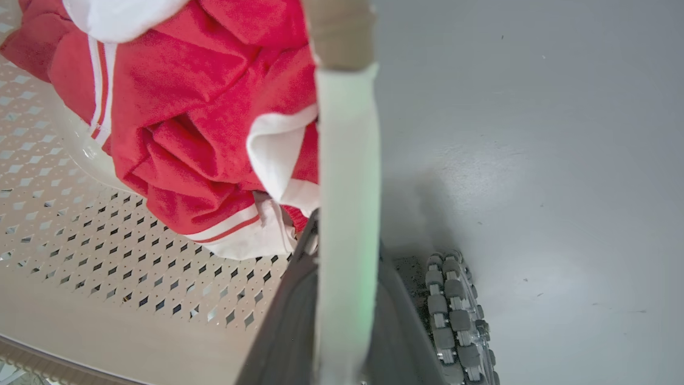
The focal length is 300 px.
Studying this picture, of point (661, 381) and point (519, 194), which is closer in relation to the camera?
point (519, 194)

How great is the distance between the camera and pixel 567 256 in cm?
40.2

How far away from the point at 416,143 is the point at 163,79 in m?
0.278

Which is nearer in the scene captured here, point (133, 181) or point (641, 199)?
point (133, 181)

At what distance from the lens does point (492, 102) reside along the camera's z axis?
0.329 m

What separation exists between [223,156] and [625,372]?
72.4cm

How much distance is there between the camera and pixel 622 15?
27.8 centimetres

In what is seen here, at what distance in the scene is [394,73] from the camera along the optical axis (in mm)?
332

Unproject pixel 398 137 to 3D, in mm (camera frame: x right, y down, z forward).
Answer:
(68, -66, 365)

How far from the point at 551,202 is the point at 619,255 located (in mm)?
131

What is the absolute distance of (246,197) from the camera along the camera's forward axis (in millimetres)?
189

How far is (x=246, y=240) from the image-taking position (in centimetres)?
20.0

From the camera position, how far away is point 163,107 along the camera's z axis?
0.522ft

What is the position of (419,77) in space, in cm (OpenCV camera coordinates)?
(8.4, -12.5, 33.0)

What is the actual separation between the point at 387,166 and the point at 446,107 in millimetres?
98

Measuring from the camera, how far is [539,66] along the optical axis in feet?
1.011

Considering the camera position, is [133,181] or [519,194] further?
[519,194]
